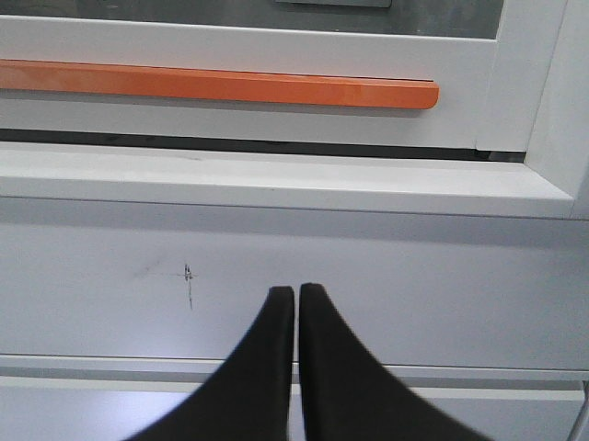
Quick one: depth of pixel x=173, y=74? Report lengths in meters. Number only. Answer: 0.367
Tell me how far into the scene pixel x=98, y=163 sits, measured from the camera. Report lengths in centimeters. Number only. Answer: 36.6
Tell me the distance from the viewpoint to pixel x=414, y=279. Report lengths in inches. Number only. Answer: 15.2
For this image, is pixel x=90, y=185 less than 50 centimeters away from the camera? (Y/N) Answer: Y.
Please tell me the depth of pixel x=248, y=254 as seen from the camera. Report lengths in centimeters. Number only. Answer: 37.8
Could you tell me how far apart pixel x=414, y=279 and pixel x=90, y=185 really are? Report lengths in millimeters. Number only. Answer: 270
